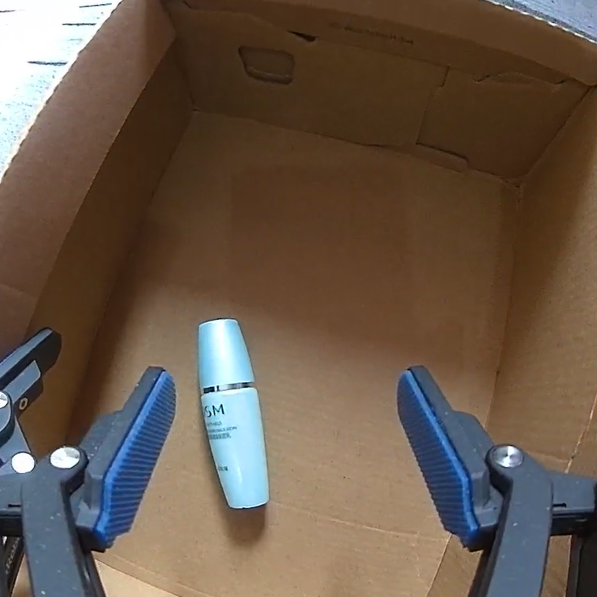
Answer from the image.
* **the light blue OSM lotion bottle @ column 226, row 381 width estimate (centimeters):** 2.5
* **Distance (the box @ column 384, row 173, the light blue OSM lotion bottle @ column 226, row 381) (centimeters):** 14.2
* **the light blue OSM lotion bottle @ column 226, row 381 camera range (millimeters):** 177
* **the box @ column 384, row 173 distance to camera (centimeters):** 23.0
